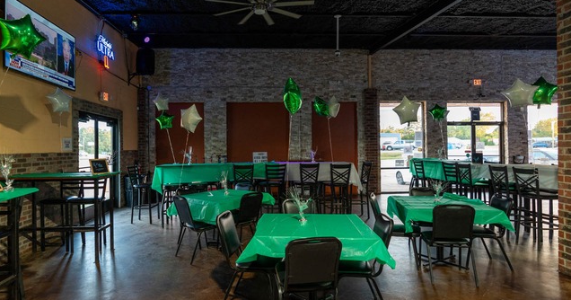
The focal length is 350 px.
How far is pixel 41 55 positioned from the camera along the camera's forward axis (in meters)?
4.70

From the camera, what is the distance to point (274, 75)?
9655 millimetres

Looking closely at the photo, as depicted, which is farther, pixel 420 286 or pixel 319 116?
pixel 319 116

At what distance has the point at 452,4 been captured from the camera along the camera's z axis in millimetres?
6379

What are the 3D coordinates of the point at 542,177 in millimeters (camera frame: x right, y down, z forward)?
(4053, 429, 5847)

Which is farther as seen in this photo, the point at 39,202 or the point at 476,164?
the point at 476,164

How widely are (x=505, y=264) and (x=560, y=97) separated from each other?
2.02m

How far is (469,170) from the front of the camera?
264 inches

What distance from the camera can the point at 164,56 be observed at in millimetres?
9330

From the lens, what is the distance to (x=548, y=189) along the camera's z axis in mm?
5748

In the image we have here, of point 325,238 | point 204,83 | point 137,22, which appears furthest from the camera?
point 204,83

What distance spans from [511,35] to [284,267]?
9.14m

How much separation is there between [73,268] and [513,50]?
465 inches

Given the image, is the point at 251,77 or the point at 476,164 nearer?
the point at 476,164

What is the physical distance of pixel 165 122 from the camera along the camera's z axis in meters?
7.37

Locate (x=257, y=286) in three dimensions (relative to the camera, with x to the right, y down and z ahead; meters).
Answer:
(-0.30, 1.40, 3.61)

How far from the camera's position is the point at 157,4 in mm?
6418

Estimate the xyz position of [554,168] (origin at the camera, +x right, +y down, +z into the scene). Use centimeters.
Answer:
(417, 28, 577)

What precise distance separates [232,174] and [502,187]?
495cm

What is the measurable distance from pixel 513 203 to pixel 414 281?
11.4 feet

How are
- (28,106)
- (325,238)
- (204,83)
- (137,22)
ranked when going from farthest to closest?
(204,83) > (137,22) > (28,106) > (325,238)

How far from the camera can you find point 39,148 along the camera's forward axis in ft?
15.5

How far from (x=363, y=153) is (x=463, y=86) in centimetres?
345
